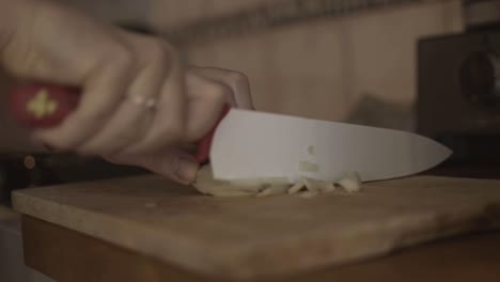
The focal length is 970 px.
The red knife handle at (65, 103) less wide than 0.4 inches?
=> No
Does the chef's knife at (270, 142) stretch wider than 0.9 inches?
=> Yes
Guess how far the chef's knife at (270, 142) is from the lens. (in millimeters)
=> 727 millimeters
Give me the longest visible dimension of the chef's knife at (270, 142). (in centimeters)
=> 32.4 centimeters
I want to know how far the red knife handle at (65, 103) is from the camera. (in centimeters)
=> 60.3 centimeters
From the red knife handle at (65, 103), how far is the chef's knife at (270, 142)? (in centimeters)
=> 18.1 centimeters
